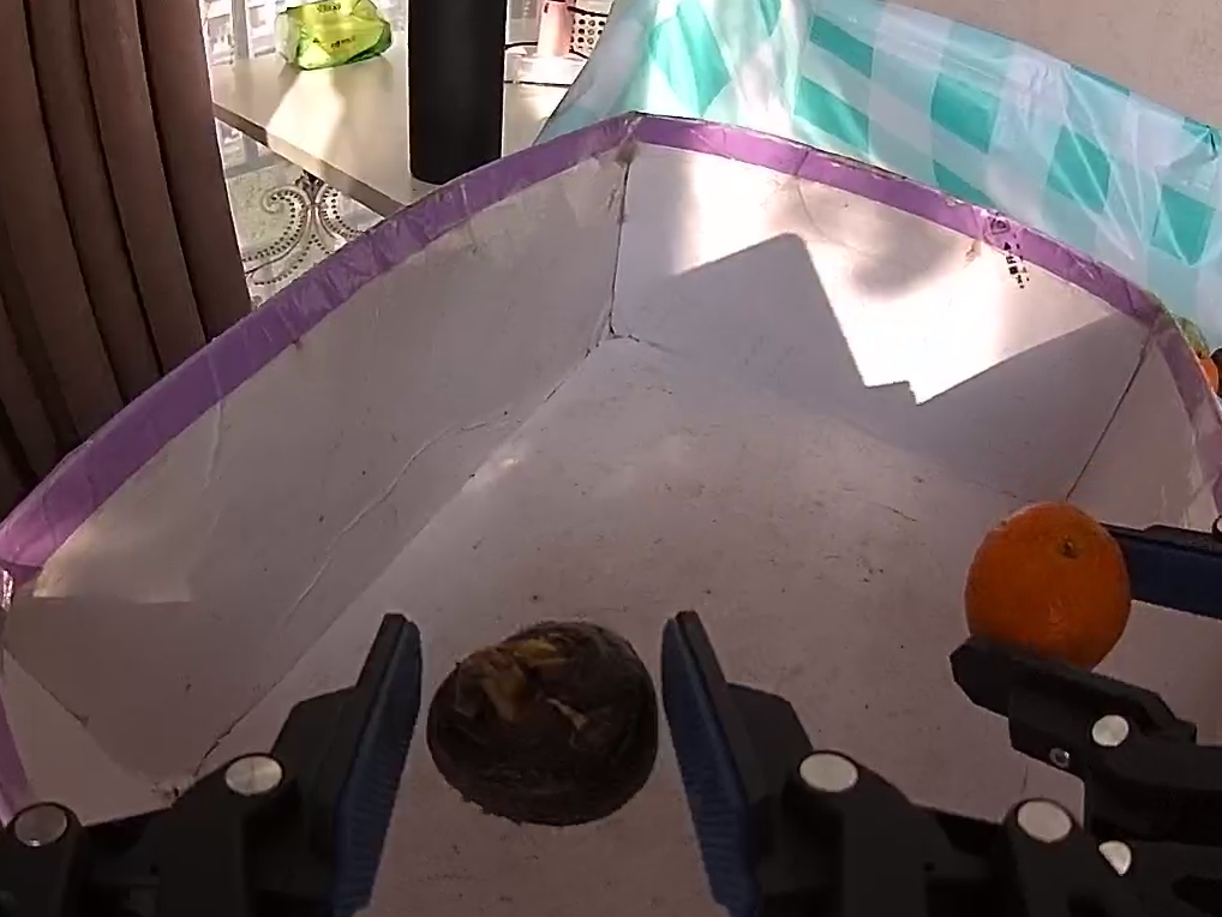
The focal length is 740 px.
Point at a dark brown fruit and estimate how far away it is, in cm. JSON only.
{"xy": [540, 721], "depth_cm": 10.3}
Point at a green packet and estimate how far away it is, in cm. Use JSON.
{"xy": [333, 29], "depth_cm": 78.2}
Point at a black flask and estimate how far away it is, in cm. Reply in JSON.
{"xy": [456, 23], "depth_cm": 41.1}
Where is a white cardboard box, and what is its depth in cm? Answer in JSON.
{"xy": [337, 273], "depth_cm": 20.0}
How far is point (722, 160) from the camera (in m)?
0.302
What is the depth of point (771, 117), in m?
0.399
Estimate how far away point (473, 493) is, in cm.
29.3
